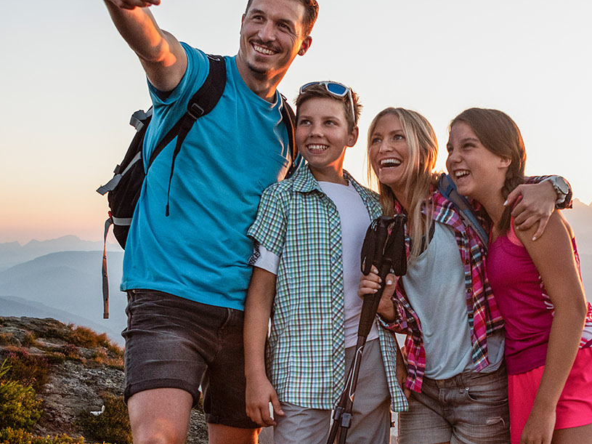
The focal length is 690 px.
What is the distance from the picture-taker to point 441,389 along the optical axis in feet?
11.3

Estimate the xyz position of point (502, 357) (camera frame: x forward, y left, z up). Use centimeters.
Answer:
(348, -107, -72)

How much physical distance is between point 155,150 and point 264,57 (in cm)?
70

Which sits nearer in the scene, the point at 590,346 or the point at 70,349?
the point at 590,346

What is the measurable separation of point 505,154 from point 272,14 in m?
1.40

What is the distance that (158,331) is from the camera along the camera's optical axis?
3213 mm

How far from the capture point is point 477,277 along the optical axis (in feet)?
11.3

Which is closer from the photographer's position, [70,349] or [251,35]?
[251,35]

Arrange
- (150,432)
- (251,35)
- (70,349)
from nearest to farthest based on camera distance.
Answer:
(150,432)
(251,35)
(70,349)

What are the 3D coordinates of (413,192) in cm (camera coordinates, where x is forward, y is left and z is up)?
(373, -64, 16)

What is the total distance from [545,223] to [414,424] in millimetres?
1229

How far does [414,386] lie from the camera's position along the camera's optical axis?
11.3ft

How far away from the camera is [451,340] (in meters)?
3.43

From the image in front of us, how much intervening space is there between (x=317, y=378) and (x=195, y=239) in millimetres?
880

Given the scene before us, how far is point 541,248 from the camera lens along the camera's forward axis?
126 inches

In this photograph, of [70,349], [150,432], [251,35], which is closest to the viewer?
[150,432]

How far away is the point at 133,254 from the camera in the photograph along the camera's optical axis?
347cm

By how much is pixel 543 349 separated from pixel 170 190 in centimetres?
199

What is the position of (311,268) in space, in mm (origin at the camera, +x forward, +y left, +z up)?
(3499, -84, -234)

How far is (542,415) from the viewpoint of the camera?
10.3 ft

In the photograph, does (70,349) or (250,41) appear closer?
(250,41)

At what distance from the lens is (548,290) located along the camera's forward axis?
10.5 ft

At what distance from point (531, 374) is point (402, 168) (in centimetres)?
128
